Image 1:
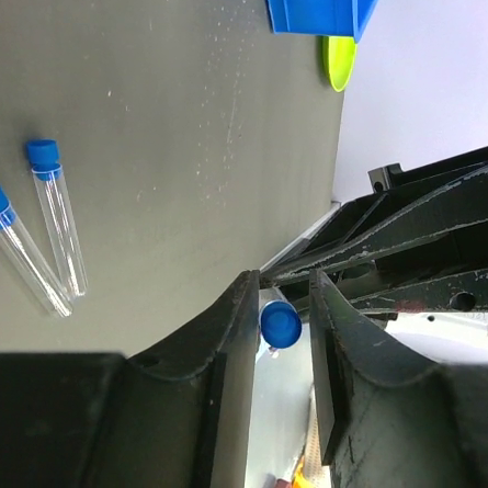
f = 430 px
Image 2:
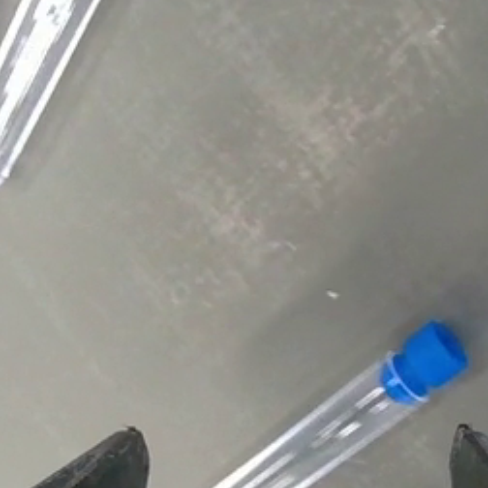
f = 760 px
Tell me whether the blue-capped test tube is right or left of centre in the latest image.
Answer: Right.
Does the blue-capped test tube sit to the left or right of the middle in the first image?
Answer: Left.
